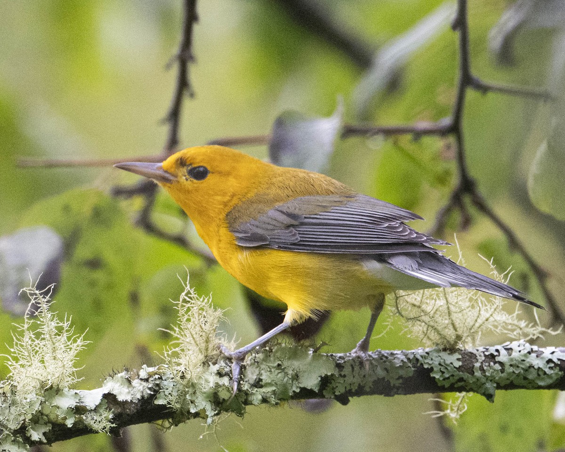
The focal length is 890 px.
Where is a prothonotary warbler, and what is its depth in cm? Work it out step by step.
Location: (305, 237)
Edge pixels: (119, 166), (536, 305)
Size in pixels = sqrt((536 - 119)^2 + (305 - 166)^2) = 440 px
Physical size ≈ 12.9 cm
Depth = focal length * physical size / size in pixels = 890 * 12.9 / 440 = 26.1 cm
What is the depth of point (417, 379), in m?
0.241
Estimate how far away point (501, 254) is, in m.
0.319
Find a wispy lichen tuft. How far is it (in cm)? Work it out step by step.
Location: (462, 322)
Edge pixels: (389, 317), (557, 331)
Size in pixels = sqrt((557 - 389)^2 + (331 - 317)^2) = 169 px
Physical size ≈ 4.7 cm
Depth = focal length * physical size / size in pixels = 890 * 4.7 / 169 = 24.8 cm
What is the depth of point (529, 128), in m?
0.343
